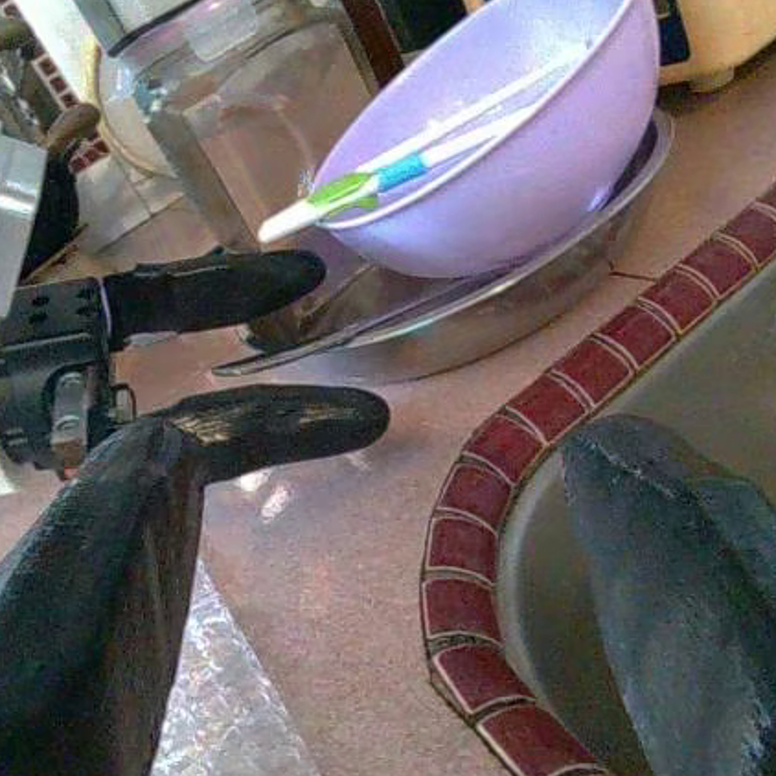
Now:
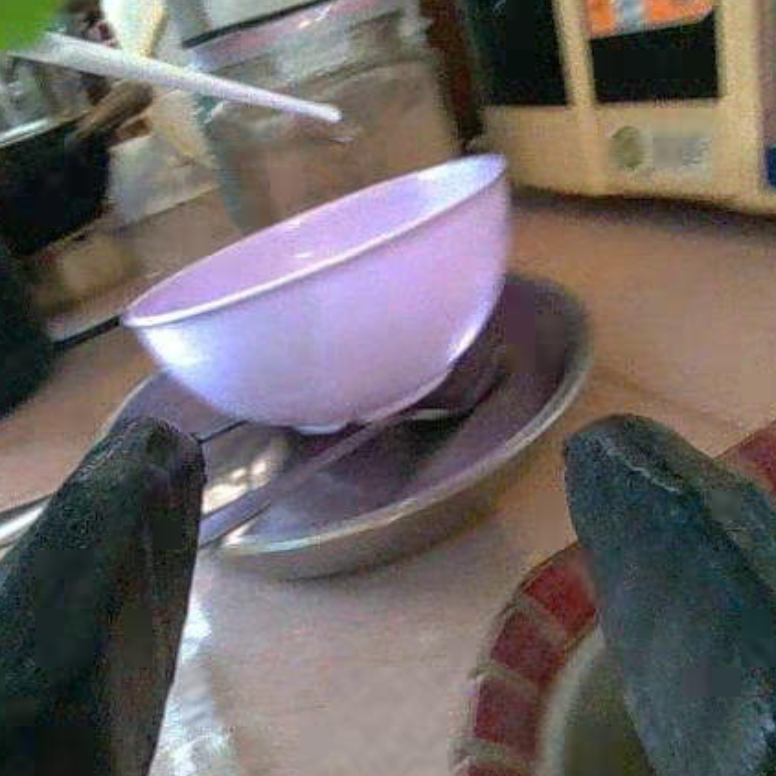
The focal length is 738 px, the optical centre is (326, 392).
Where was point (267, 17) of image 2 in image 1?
[179, 8]
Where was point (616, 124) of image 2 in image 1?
hidden
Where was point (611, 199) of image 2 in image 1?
hidden
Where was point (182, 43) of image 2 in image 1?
[108, 54]
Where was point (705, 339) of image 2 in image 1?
hidden
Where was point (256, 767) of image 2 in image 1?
[258, 635]
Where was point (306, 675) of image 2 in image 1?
[294, 559]
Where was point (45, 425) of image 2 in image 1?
hidden
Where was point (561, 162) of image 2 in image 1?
hidden
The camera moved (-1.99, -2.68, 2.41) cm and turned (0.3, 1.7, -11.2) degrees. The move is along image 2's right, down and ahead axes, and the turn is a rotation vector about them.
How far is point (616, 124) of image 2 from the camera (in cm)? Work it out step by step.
Match in image 1: hidden, so can't triangulate
Depth by eye ≈ 34.1 cm
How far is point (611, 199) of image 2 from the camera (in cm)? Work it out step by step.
Match in image 1: hidden, so can't triangulate
Depth by eye ≈ 40.5 cm
